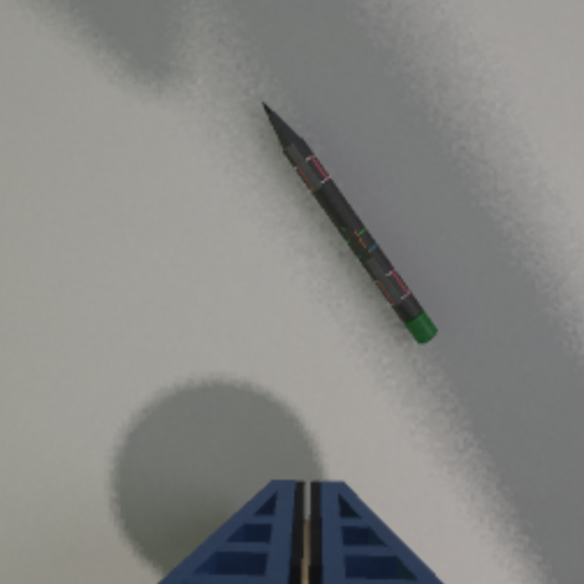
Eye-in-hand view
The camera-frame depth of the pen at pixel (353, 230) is 0.31 m.
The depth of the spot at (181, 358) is 0.33 m.
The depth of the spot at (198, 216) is 0.32 m.
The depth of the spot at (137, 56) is 0.32 m.
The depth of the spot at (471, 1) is 0.31 m.
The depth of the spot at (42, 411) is 0.33 m.
